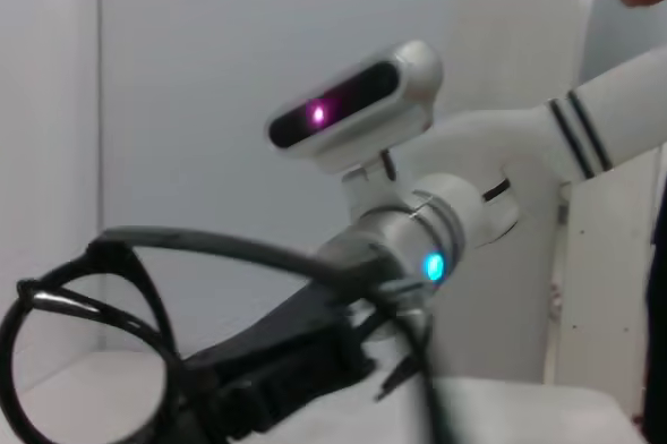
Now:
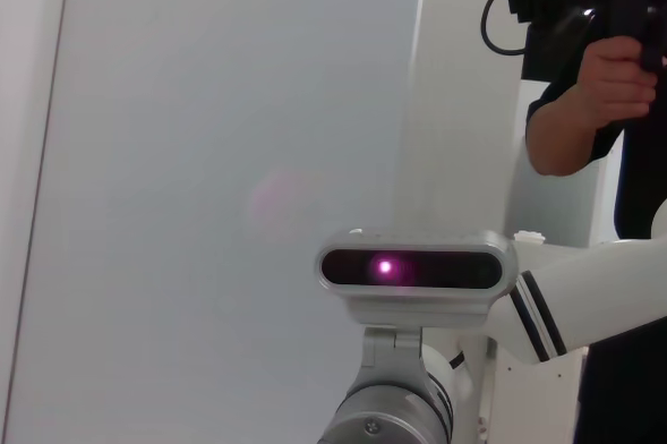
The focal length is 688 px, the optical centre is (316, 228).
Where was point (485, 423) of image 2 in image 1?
[559, 288]
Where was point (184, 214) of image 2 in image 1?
[235, 95]
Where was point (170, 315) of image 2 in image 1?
[235, 194]
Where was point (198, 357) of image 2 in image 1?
[266, 230]
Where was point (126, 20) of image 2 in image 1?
out of view
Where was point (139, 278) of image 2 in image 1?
[202, 161]
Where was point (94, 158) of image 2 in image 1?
[144, 48]
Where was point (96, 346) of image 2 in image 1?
[171, 228]
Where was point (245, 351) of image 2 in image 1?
[308, 221]
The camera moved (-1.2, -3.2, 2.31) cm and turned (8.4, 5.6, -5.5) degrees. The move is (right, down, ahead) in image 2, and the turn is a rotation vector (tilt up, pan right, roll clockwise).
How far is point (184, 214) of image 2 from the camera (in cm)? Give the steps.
Same point in image 1: (235, 95)
Lens distortion: small
Without the rotation = (235, 95) rotated by (-8.4, -5.6, 5.5) degrees = (176, 186)
Parallax in y = 186 - 214 = -28 px
Pixels from centre = 186 - 228 = -42 px
Depth = (focal length * move down - pixels from centre * move ahead) / parallax = (688 * (-3.2) - (-42) * 2.31) / (-28) = (-2201.6 - (-97.02)) / (-28) = -2104.58 / (-28) = 75.2 cm
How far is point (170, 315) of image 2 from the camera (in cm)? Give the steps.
Same point in image 1: (235, 194)
Lens distortion: small
Without the rotation = (235, 194) rotated by (-8.4, -5.6, 5.5) degrees = (164, 284)
Parallax in y = 284 - 315 = -31 px
Pixels from centre = 284 - 228 = 56 px
Depth = (focal length * move down - pixels from centre * move ahead) / parallax = (688 * (-3.2) - 56 * 2.31) / (-31) = (-2201.6 - 129.36) / (-31) = -2330.96 / (-31) = 75.2 cm
